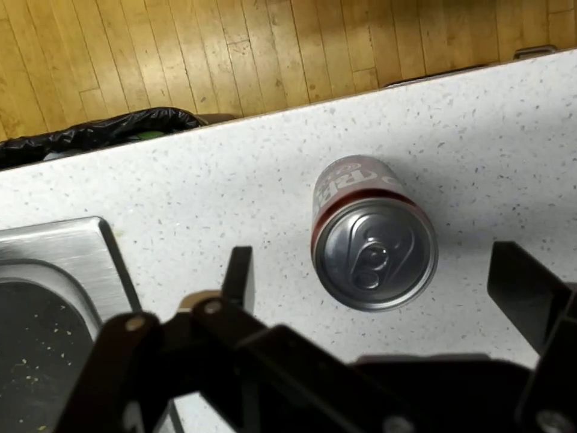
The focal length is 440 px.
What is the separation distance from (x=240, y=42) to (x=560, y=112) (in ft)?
2.989

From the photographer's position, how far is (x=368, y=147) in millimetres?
290

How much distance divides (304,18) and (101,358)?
1.054m

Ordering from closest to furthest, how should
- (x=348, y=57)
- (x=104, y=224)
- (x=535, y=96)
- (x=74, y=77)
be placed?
(x=535, y=96) → (x=104, y=224) → (x=348, y=57) → (x=74, y=77)

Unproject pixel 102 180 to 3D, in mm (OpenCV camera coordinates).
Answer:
(-128, -25, 302)

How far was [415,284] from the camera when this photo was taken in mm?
210

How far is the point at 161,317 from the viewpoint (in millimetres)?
329

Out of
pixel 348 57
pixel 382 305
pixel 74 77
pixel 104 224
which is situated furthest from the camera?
pixel 74 77

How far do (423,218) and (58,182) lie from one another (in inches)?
9.65

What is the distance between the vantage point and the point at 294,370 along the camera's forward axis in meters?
0.087

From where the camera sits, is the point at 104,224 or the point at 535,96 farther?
the point at 104,224

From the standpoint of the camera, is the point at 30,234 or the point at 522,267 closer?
the point at 522,267

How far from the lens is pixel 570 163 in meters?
0.283

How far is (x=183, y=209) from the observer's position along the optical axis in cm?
30.5

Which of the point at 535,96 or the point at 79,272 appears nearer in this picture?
the point at 535,96

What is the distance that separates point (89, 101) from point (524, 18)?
107.7 cm

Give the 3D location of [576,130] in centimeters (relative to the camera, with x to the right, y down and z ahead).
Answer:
(18.0, -5.4, 27.7)

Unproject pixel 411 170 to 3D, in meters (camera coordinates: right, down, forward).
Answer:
(0.081, -0.030, 0.291)

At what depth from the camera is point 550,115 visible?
27.5 cm

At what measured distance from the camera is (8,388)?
47.4 cm

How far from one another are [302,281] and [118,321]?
8.47 inches

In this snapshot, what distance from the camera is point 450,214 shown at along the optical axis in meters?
0.297
